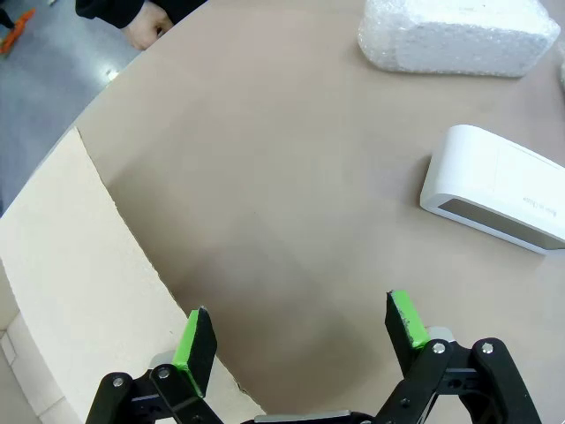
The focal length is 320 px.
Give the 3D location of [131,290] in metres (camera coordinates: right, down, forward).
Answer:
(-0.078, 0.039, 0.151)

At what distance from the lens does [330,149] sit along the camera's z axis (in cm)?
25.2

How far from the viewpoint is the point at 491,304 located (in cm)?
21.4

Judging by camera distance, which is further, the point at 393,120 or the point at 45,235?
the point at 393,120

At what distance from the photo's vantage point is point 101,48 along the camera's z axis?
55.32 inches

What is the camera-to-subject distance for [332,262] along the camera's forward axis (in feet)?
0.79

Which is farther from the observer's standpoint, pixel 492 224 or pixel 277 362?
pixel 277 362

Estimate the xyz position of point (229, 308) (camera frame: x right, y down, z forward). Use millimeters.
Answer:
(-42, 77, 252)

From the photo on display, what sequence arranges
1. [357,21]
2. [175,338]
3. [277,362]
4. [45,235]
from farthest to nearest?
[357,21], [277,362], [45,235], [175,338]

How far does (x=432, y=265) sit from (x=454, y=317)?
4.7 cm

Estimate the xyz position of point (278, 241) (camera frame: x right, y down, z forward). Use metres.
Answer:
(-0.002, 0.021, 0.251)

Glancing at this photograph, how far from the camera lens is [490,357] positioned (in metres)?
0.08

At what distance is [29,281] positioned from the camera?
6.64 inches

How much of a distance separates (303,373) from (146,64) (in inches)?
13.40

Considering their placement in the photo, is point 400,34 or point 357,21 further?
point 357,21

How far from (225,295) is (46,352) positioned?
15.0 cm

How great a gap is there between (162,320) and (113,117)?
24.9cm

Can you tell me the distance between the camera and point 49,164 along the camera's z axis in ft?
0.57

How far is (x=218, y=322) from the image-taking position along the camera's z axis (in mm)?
252

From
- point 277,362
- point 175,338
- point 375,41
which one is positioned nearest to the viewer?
point 175,338

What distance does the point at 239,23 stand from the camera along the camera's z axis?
0.28 m

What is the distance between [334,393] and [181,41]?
36.6cm

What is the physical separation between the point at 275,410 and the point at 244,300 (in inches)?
3.94
